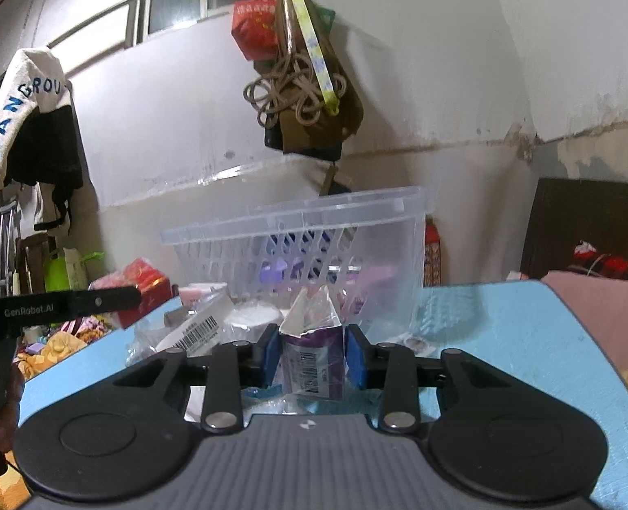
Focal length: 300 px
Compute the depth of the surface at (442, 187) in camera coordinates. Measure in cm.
97.7 centimeters.
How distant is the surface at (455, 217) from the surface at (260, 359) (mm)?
1057 millimeters.
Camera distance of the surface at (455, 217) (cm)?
99.7 centimeters.
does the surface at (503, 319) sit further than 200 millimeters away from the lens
Yes.
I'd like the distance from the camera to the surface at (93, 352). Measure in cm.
31.0 centimeters.
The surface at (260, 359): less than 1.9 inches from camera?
No.
